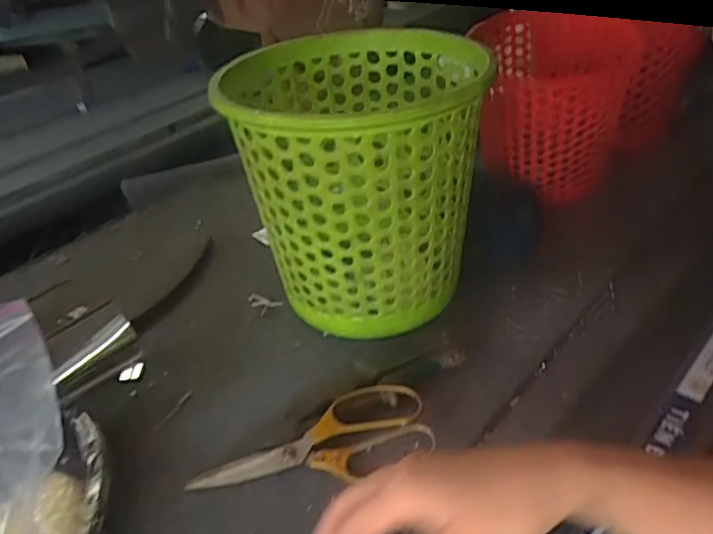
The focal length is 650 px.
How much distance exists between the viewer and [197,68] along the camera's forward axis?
142.7 centimetres

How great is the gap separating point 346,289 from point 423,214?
0.100 meters

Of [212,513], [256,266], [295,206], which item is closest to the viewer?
[212,513]

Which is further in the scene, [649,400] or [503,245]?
[503,245]

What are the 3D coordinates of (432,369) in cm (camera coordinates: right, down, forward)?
(6.8, 9.3, 59.0)

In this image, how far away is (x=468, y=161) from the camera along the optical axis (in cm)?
58.8

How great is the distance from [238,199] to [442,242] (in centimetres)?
38.3

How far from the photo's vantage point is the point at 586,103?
0.724m

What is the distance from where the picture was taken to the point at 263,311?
70.6 centimetres

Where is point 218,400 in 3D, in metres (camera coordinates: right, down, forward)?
(-0.128, 0.124, 0.610)

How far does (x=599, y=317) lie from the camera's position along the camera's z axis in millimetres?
658

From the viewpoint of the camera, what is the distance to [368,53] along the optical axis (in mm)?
703

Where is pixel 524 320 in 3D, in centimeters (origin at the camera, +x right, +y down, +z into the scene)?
(16.8, 5.3, 65.3)

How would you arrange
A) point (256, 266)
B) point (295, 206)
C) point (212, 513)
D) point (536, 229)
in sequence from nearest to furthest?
point (212, 513) < point (295, 206) < point (256, 266) < point (536, 229)

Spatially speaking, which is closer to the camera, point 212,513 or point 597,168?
point 212,513

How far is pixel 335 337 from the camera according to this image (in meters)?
0.659

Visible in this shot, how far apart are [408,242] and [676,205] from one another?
1.298 ft

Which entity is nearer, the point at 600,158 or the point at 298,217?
the point at 298,217

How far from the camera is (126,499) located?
0.506m

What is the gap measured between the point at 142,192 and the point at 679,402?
2.561 feet

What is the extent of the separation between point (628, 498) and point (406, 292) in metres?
0.297

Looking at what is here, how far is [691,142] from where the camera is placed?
96.3cm

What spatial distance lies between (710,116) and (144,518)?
95.4 cm
